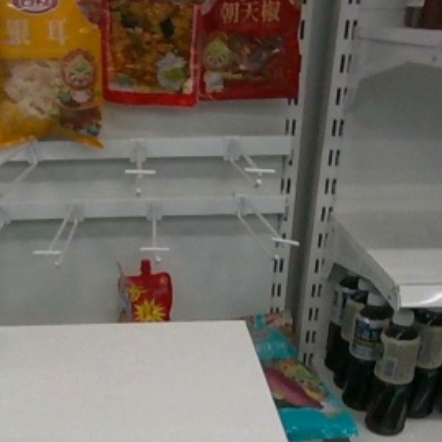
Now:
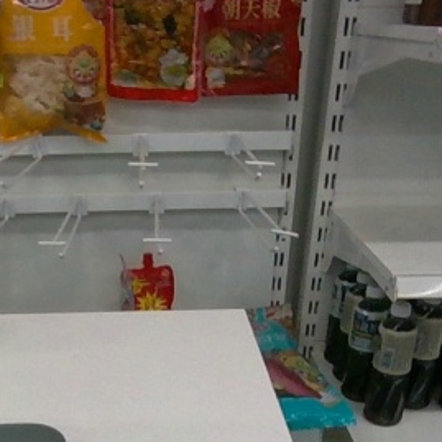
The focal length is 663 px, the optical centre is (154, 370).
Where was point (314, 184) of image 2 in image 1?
[314, 190]
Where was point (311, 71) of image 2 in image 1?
[311, 75]
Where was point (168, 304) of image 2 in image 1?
[166, 312]
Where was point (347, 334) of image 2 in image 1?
[348, 342]
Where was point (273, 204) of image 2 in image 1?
[273, 210]
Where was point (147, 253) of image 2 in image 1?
[144, 260]
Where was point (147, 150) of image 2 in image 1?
[144, 155]
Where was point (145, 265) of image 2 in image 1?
[143, 272]
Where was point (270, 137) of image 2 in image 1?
[269, 142]
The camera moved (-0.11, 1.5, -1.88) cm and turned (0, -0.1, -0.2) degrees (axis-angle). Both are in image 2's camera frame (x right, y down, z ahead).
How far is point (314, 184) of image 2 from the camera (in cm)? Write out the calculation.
In image 1: (314, 190)
Lens distortion: small
Without the rotation = (314, 190) rotated by (0, 0.1, 0.2) degrees = (316, 190)
Parallax in y = 190 - 184 = 6 px, too small to triangulate
Depth ≈ 115.4 cm
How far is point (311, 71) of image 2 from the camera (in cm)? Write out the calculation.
In image 1: (311, 75)
Lens distortion: small
Without the rotation = (311, 75) rotated by (0, 0.1, 0.2) degrees = (313, 75)
Parallax in y = 75 - 71 = 4 px, too small to triangulate
Depth ≈ 107.4 cm
